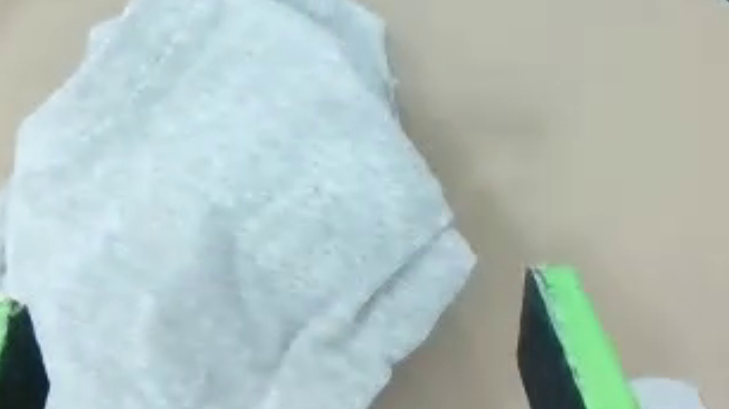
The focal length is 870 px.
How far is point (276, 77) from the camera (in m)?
0.303
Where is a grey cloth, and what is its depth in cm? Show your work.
Position in the image: (219, 229)
Endpoints: (51, 99), (396, 363)
Apparent span = sqrt((396 - 51)^2 + (363 - 99)^2) = 434 px
True span ≈ 15.6 cm
Depth = focal length * true span / apparent span = 870 * 15.6 / 434 = 31.3 cm
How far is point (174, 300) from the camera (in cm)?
29.9
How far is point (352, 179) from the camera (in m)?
0.297
